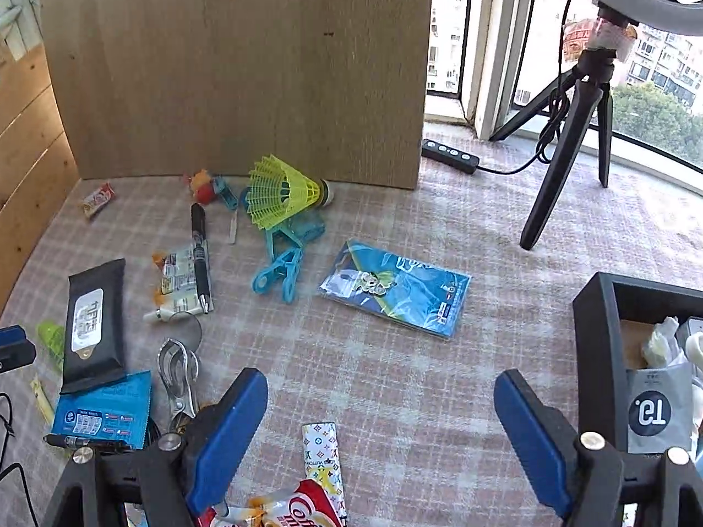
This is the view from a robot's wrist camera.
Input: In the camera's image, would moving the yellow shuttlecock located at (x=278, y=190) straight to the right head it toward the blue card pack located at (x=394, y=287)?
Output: yes
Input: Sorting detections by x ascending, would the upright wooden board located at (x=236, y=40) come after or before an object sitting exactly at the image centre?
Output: before
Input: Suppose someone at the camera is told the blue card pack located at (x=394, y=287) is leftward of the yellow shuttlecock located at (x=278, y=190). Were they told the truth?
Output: no
